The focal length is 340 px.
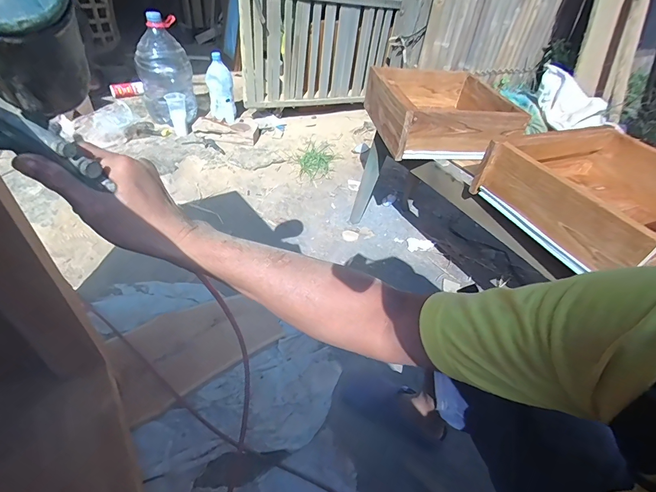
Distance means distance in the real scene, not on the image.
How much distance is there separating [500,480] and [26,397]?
2.645 feet

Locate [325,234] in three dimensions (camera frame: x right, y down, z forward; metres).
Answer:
(-0.011, -0.044, 1.358)

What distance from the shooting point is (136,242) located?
12.88 inches

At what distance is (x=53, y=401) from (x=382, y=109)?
1070mm

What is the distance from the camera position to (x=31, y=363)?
0.62 m

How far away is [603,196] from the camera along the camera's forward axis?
0.87 metres

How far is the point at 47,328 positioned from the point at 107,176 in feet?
1.53

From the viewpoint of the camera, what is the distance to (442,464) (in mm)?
747

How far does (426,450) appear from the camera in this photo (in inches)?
30.07

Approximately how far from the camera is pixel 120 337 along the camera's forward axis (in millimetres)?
921

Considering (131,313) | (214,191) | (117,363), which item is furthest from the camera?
(214,191)

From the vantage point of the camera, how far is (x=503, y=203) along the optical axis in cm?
76.9

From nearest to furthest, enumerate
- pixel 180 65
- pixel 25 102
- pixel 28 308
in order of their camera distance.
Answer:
1. pixel 25 102
2. pixel 28 308
3. pixel 180 65

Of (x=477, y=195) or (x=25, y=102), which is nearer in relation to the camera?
(x=25, y=102)

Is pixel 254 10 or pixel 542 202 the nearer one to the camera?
pixel 542 202

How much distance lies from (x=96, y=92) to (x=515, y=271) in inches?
86.95

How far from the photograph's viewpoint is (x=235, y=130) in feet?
5.21

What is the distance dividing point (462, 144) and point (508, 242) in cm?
30.4

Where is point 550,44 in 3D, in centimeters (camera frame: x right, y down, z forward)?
(143.3, -129.6, 218.0)

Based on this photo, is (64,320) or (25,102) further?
(64,320)

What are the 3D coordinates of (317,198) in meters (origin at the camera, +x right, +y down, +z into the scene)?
(-0.045, -0.211, 1.506)

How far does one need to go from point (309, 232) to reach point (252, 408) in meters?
0.71

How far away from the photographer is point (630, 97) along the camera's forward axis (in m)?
2.02
